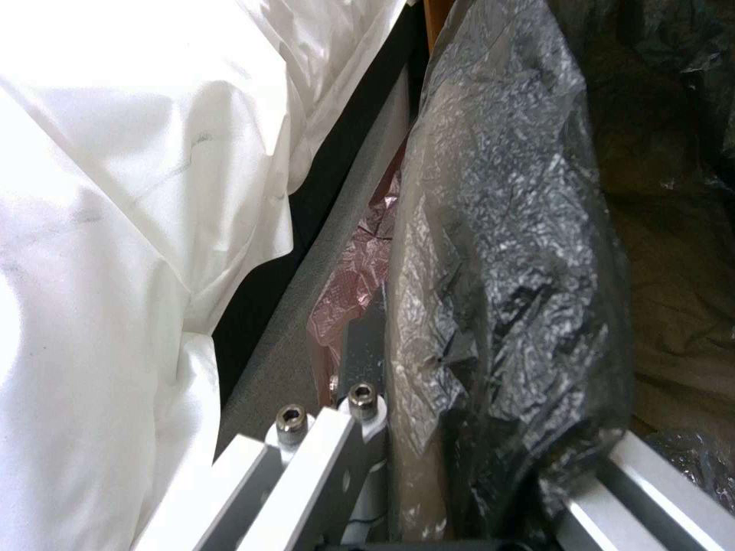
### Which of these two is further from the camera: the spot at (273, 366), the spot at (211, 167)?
The spot at (273, 366)

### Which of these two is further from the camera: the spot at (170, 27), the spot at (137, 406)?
The spot at (170, 27)

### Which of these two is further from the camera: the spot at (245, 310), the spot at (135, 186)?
The spot at (245, 310)

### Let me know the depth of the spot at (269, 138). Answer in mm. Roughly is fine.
262 mm

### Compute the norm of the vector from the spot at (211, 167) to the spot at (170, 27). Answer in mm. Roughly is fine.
71 mm

